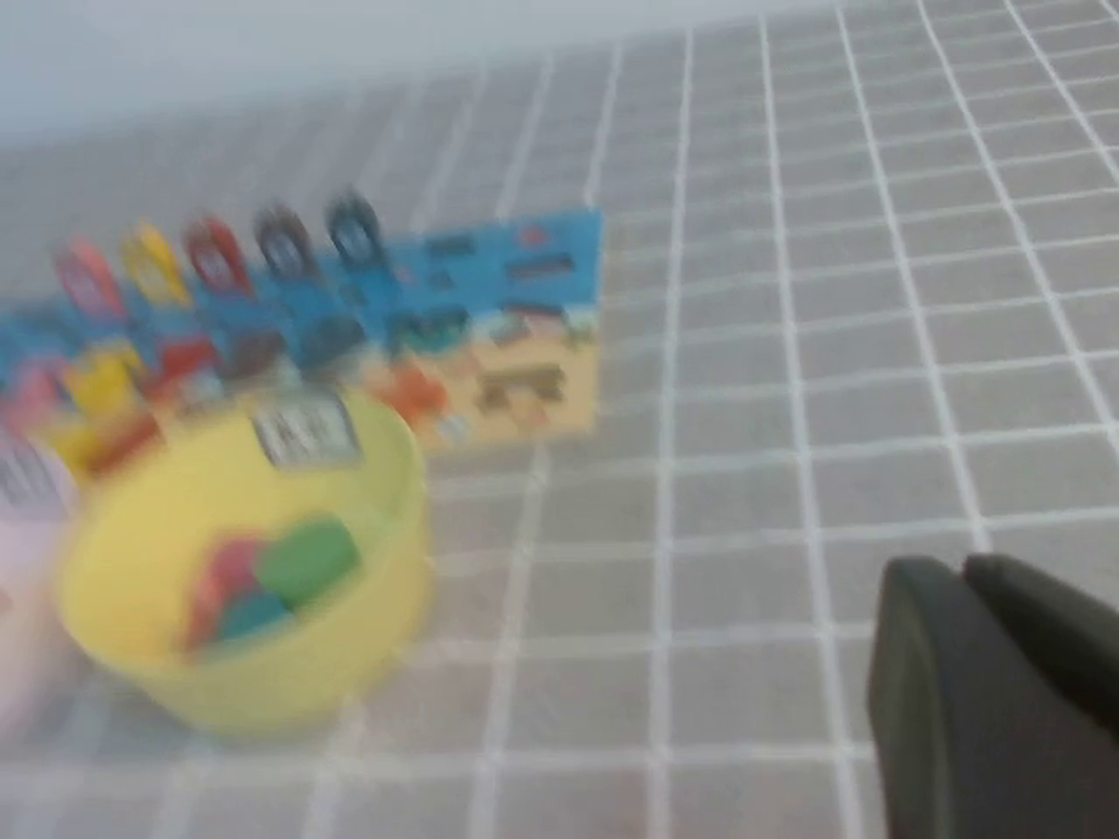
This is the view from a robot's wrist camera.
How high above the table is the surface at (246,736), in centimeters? Roughly 0.0 centimetres
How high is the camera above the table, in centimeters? Roughly 24.5 centimetres
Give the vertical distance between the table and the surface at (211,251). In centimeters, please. Roughly 3.4 centimetres
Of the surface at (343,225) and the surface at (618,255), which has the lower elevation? The surface at (618,255)
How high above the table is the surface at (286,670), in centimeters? Roughly 3.0 centimetres
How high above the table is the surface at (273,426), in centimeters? Roughly 3.9 centimetres
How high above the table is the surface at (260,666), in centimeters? Roughly 3.6 centimetres
